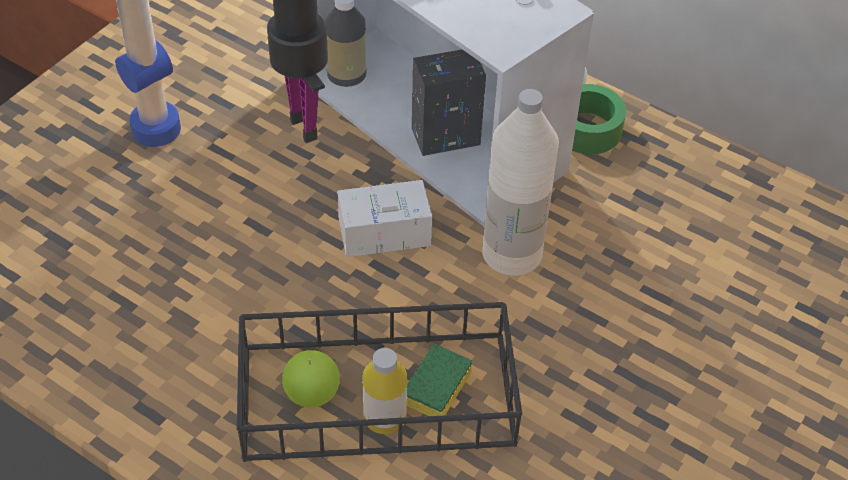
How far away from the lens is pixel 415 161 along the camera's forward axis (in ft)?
6.455

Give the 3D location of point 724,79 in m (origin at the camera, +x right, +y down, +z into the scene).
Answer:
(0.535, -0.286, 2.266)

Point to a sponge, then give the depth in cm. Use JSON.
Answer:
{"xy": [437, 381], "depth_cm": 168.2}

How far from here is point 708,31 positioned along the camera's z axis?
2.218 metres

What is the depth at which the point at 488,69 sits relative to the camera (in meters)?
1.986

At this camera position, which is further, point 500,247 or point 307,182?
point 307,182

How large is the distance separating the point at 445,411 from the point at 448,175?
426mm

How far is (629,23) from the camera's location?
7.585ft

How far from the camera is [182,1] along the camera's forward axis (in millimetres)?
2215

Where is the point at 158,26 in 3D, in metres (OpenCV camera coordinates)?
(-0.453, -0.364, 2.171)

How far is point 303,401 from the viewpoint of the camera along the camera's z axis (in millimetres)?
1648

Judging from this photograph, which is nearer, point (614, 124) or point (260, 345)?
point (260, 345)

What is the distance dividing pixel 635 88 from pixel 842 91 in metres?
0.408

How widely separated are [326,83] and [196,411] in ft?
2.102

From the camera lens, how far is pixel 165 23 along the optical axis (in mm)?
2176

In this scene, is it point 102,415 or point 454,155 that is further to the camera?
point 454,155

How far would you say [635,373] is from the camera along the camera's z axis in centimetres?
173.2

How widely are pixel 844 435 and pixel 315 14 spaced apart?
88.0cm
